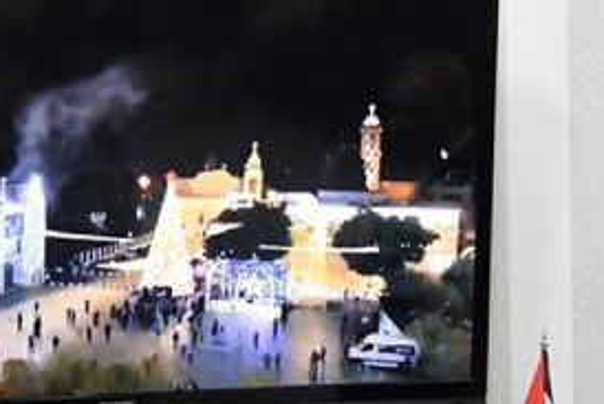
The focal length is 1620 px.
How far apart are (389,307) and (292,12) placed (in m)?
0.70

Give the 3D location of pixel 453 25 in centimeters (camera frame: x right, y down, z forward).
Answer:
(34, -40, 368)

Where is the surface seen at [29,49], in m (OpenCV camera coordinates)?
(-0.57, -0.32, 3.41)

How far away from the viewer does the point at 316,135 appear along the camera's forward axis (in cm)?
361

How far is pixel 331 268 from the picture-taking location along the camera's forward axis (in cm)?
363

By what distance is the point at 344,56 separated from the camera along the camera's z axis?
143 inches

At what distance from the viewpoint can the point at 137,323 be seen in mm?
3504

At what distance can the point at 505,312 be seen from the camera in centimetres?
391

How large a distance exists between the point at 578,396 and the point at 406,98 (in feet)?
2.95

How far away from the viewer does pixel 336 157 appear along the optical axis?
3621 mm

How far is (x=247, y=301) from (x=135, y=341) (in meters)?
0.26

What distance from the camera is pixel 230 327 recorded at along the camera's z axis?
11.7ft

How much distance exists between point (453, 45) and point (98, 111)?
2.71ft

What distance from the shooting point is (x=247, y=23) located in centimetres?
356

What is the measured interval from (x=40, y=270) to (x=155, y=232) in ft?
0.85

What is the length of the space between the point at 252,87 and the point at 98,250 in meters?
0.49

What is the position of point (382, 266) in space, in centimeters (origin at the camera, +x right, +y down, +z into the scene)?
(18, 14, 366)

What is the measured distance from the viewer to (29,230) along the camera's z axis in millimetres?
3432
